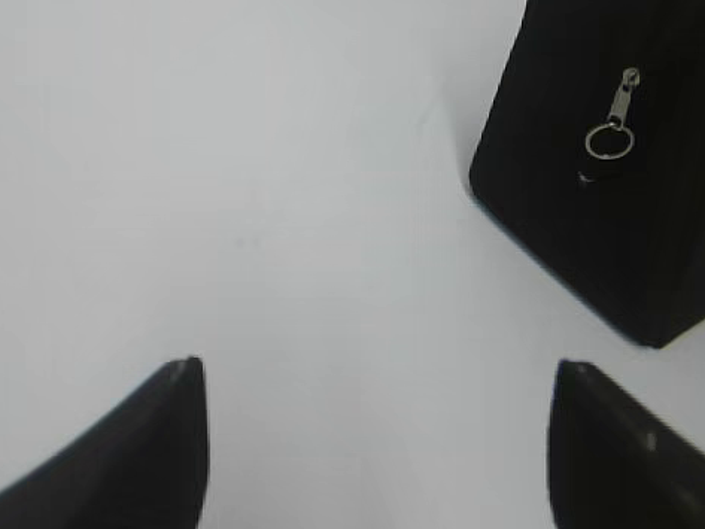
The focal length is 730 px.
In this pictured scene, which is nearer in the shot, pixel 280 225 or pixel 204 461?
pixel 204 461

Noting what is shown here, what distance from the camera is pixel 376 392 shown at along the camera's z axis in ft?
1.37

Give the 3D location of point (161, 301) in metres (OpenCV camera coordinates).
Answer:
(-0.119, 0.023, 0.461)

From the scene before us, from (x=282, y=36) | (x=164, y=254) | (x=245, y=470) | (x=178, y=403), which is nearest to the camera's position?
(x=178, y=403)

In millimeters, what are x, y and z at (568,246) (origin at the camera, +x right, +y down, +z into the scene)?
(128, -11, 435)

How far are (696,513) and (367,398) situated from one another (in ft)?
1.13

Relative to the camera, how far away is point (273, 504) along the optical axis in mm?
386

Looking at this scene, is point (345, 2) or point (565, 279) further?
point (345, 2)

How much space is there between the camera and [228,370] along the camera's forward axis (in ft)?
1.41

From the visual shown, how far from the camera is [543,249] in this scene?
454 mm

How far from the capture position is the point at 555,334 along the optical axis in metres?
0.43

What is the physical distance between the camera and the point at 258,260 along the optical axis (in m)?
0.47

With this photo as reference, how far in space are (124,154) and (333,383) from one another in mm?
245

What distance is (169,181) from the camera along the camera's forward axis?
51.9 centimetres

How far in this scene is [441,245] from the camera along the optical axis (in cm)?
47.2

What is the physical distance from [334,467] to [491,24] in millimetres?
385

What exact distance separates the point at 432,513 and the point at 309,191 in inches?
8.96

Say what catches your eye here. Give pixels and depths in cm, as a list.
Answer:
- zipper (614, 119): 36.9 cm
